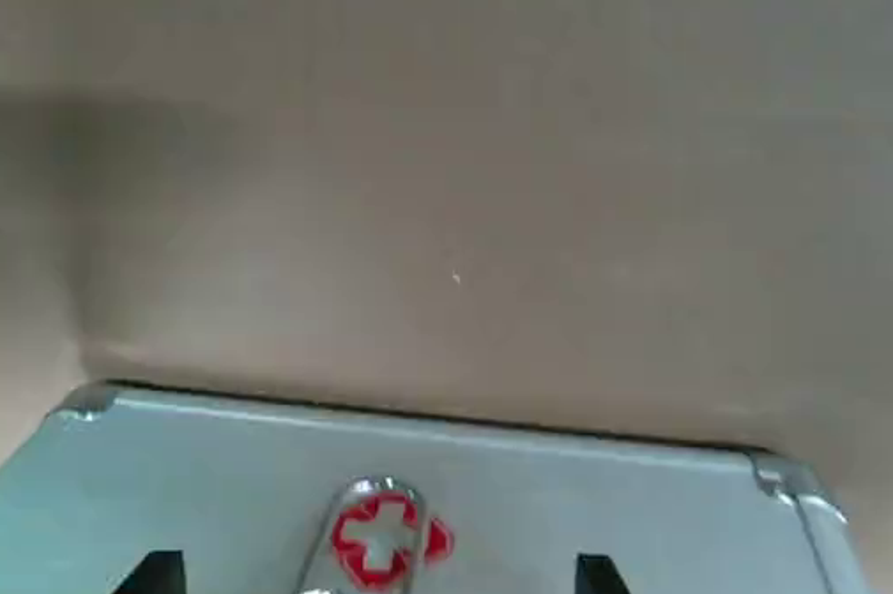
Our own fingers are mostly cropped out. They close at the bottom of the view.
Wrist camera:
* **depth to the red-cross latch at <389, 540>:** 0.175 m
